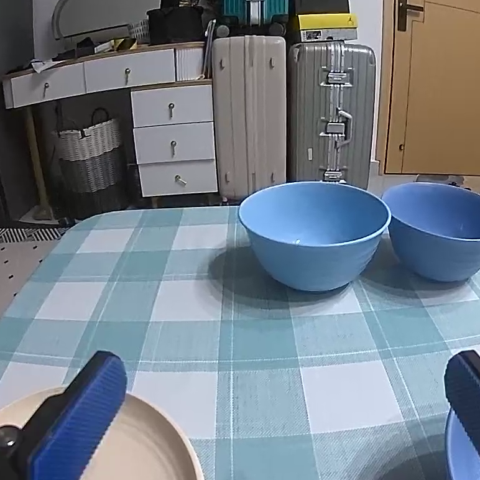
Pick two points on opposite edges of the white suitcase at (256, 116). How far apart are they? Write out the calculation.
True size ≈ 29.1 cm
Endpoints: (214, 118), (286, 116)
Size in the image = sqrt((286 - 214)^2 + (118 - 116)^2) = 72 px
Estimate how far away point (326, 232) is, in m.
0.488
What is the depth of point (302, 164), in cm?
158.2
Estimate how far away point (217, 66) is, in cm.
136.4
